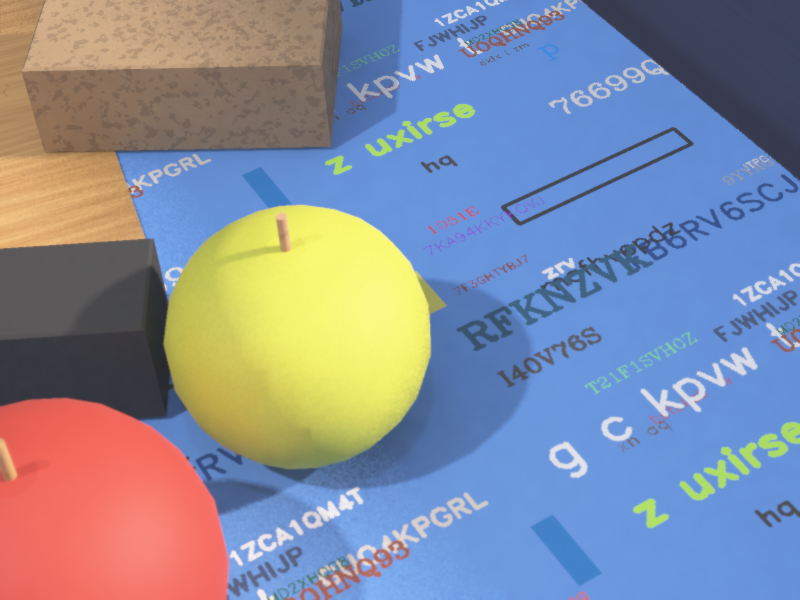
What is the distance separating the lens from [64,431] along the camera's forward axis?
0.311m

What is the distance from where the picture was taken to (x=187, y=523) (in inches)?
12.25

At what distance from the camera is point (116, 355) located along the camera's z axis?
1.249ft

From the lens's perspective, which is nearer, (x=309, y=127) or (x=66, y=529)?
(x=66, y=529)

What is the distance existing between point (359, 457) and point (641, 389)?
7.5cm

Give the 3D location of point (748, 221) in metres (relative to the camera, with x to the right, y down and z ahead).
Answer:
(0.099, -0.022, 0.439)

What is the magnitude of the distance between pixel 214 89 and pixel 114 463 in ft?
0.570

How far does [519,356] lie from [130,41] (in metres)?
0.152

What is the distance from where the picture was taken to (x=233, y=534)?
1.226 feet

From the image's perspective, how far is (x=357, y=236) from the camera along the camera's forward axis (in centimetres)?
36.3

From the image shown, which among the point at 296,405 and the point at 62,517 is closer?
the point at 62,517

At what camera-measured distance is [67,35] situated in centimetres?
46.1

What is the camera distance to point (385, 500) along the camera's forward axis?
37.8cm

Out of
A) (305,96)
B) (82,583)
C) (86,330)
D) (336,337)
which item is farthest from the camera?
(305,96)

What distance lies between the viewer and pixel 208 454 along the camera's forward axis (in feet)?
1.283

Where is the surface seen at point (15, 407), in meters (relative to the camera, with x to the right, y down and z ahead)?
(-0.080, 0.022, 0.321)

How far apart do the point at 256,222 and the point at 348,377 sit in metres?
0.045
